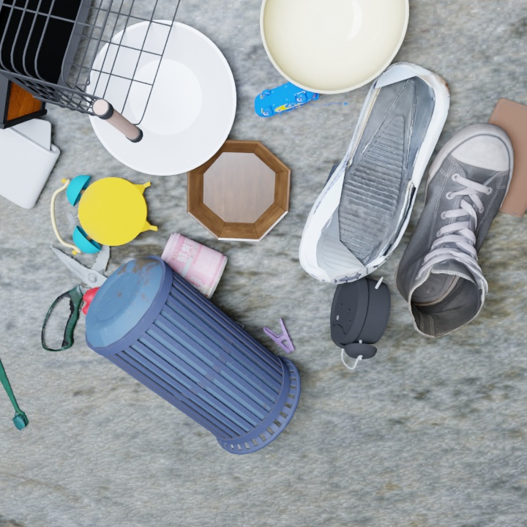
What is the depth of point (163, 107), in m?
0.77
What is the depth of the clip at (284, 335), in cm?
88.6
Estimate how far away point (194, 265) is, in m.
0.81
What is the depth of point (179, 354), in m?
0.73
